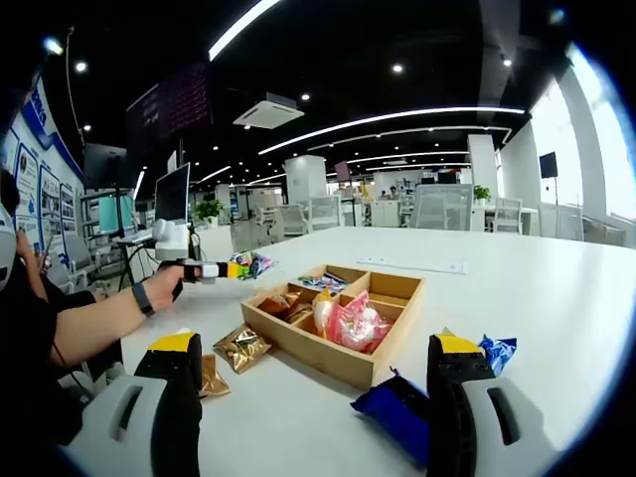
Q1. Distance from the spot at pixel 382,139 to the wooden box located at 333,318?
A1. 590.9 cm

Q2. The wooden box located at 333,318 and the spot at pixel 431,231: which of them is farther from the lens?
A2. the spot at pixel 431,231

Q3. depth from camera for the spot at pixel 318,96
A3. 296.6 cm

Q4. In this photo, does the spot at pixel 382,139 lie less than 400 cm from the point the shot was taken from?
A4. no

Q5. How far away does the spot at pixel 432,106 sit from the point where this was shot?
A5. 285.6 cm

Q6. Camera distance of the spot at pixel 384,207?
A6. 534.7 cm

